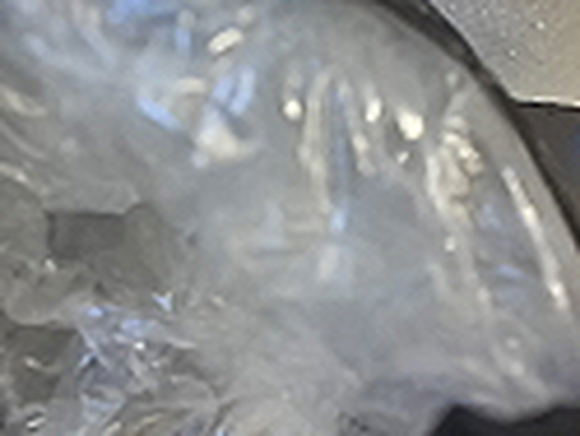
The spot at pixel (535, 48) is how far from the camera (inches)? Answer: Roughly 34.7 in
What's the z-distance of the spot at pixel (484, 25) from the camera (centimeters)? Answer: Roughly 86.5 cm
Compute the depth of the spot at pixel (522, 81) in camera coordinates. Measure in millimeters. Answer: Roughly 877 mm
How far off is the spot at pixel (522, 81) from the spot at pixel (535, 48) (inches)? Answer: Roughly 3.2 in
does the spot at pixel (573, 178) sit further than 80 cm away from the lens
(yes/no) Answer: No
